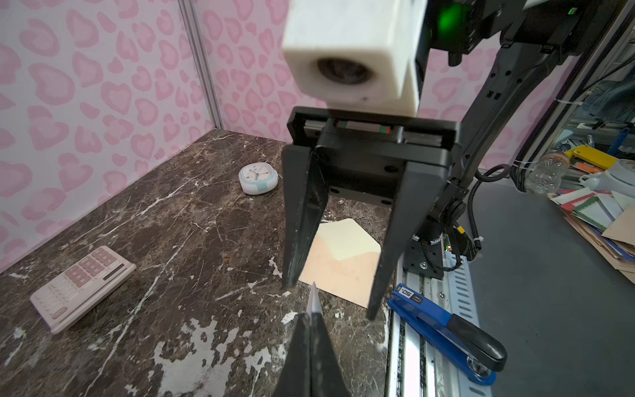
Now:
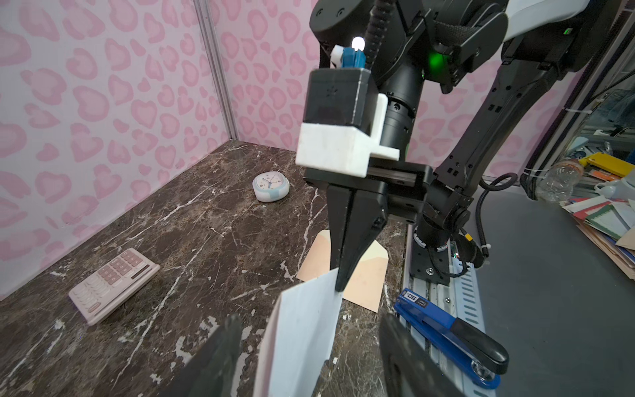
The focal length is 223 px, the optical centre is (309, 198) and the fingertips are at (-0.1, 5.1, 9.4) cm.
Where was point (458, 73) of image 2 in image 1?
[474, 37]
